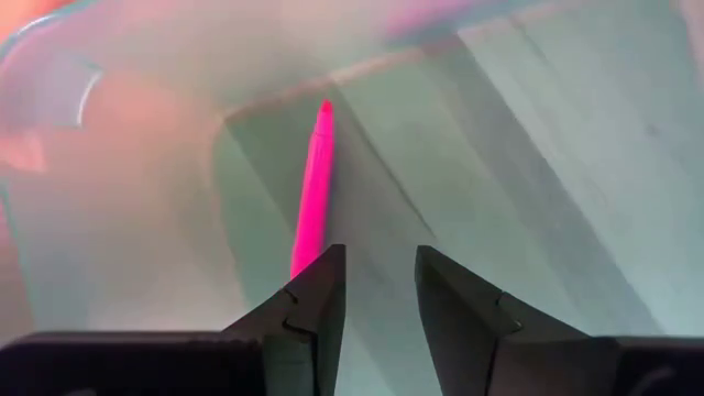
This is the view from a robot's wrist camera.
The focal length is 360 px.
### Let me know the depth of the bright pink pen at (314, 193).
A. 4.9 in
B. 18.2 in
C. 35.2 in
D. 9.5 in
A

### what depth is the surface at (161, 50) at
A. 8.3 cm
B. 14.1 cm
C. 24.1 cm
B

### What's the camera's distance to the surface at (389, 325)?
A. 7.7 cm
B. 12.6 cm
B

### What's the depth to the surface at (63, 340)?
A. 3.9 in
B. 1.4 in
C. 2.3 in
B

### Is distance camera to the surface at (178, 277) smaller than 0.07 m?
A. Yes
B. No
B

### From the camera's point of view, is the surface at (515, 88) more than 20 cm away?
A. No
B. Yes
A

